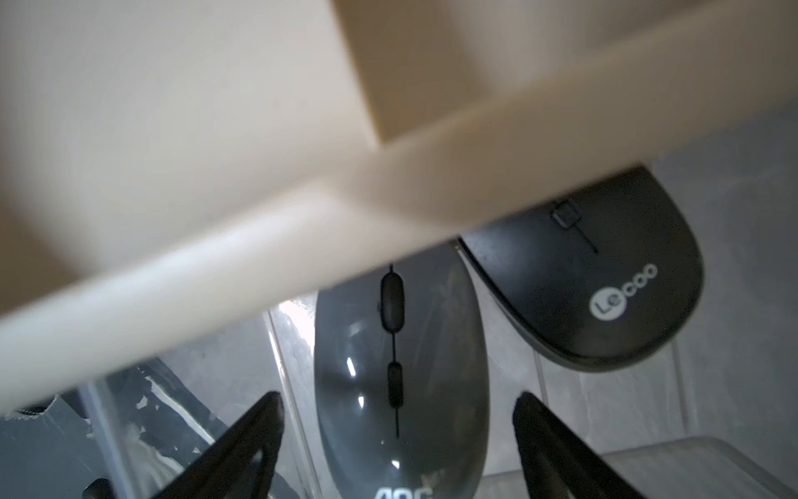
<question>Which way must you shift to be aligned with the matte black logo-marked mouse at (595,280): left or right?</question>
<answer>Right</answer>
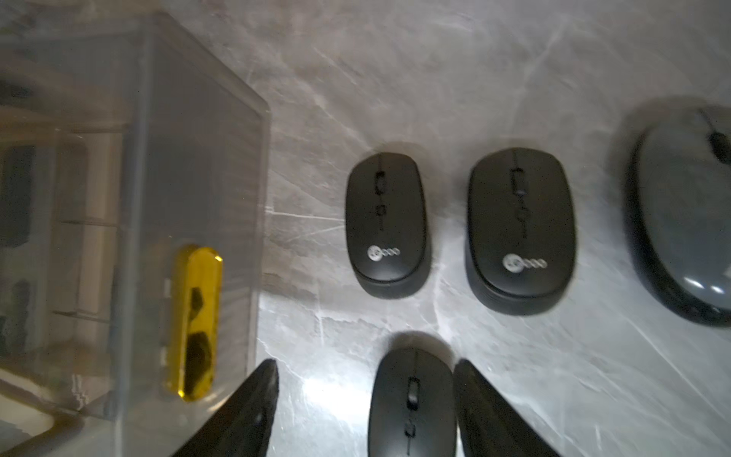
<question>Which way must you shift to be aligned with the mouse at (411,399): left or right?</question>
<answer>Right</answer>
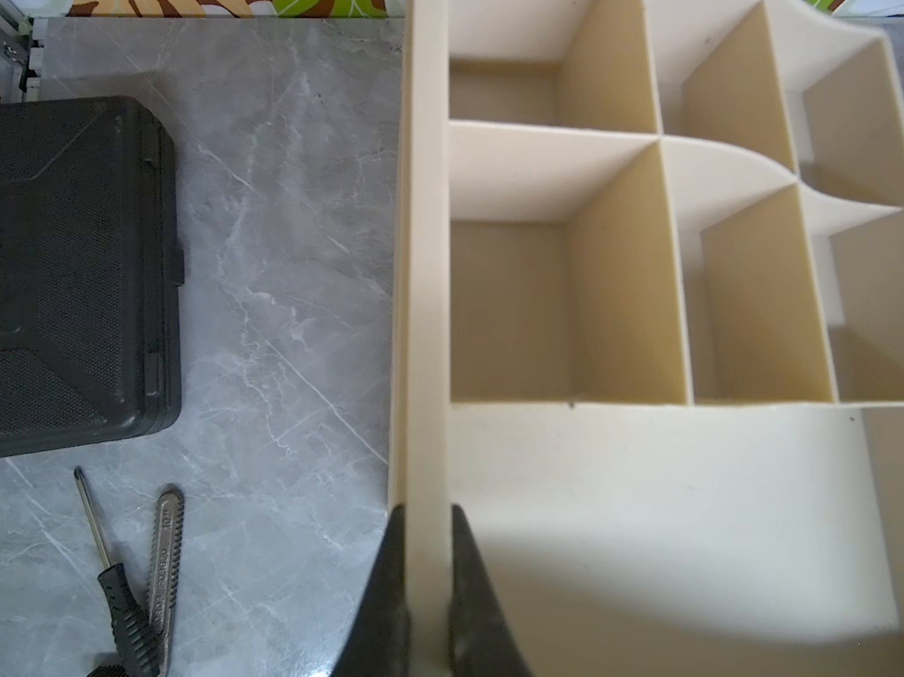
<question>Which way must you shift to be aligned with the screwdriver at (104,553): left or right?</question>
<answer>Left</answer>
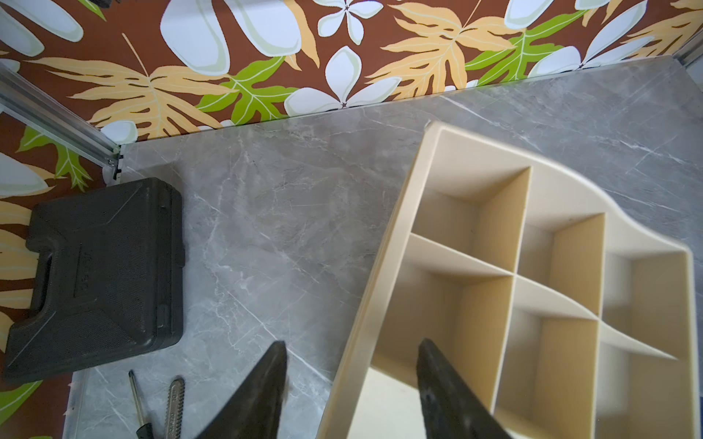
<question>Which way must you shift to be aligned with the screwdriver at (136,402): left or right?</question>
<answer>Left</answer>
